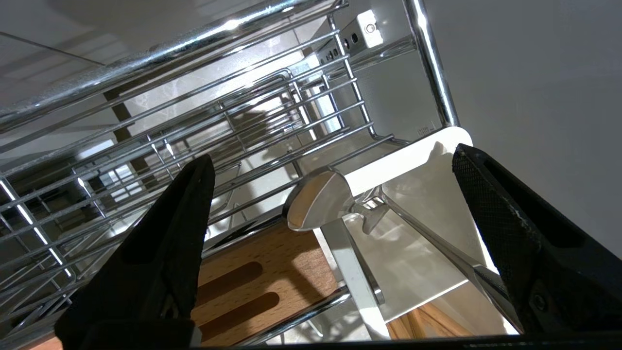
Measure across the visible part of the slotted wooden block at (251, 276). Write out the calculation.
True size ≈ 4.5 cm
Opposite edges: (236, 245), (275, 324)
Size in pixels = √((275 − 236)² + (324 − 245)²) = 88 px
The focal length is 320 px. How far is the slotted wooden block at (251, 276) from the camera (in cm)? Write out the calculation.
Depth = focal length × true size / size in pixels = 320 × 4.5 / 88 = 16.4 cm
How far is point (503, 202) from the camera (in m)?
0.091
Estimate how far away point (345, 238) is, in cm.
15.7
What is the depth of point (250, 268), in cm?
15.7
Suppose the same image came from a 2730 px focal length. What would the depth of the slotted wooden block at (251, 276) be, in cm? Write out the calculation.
Depth = focal length × true size / size in pixels = 2730 × 4.5 / 88 = 139.6 cm
